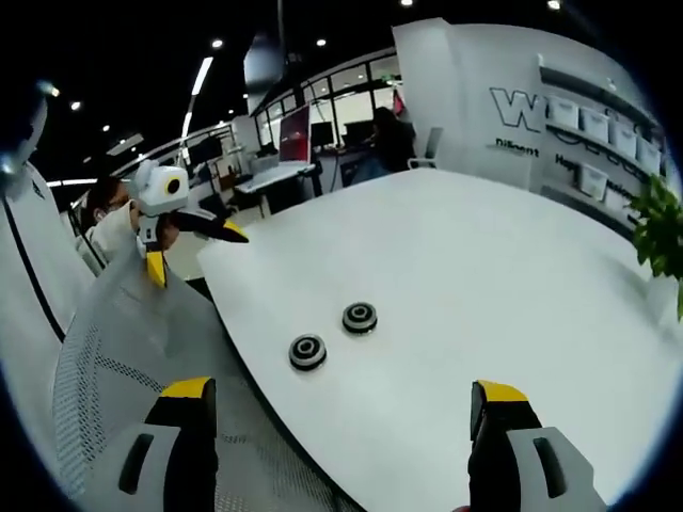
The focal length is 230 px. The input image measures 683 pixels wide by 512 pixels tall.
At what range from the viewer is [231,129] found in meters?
3.295

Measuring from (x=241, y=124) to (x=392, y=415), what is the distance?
4.746 m

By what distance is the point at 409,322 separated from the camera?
0.278 m

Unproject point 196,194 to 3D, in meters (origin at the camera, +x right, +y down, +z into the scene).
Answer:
(-1.980, -1.029, 2.434)

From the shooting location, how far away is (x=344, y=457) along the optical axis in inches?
6.10

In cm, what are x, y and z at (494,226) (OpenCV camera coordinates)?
(37.5, -11.2, 46.8)

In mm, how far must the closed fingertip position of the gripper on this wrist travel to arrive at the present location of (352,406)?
105

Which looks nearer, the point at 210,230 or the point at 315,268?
the point at 210,230

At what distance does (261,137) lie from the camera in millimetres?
3654

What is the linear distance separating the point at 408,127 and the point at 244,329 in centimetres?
245.3

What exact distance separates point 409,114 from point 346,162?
3.096 ft

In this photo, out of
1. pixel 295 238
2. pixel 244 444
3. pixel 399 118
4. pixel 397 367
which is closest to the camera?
pixel 244 444

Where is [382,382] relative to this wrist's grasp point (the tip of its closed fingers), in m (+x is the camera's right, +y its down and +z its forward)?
(0.036, 0.056, 0.092)

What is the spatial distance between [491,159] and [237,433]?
206.6 centimetres

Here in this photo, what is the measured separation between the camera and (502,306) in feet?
0.884

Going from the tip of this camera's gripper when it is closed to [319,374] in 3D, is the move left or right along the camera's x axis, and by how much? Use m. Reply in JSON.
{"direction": "left", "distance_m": 0.032}

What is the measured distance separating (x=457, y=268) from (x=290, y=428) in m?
0.343

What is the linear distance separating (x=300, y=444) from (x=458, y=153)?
2181 mm

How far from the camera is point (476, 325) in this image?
254 millimetres

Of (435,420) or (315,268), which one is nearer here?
(435,420)

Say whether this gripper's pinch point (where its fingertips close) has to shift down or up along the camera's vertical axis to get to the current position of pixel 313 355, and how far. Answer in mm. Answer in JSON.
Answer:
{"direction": "down", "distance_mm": 31}

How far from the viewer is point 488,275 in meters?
0.328

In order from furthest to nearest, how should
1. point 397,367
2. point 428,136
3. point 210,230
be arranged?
point 428,136
point 210,230
point 397,367

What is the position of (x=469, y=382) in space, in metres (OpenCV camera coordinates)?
(0.134, 0.120, 0.196)

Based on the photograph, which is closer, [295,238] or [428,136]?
[295,238]

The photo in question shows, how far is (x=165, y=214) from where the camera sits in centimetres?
25.0

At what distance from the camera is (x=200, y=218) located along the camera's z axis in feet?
0.930
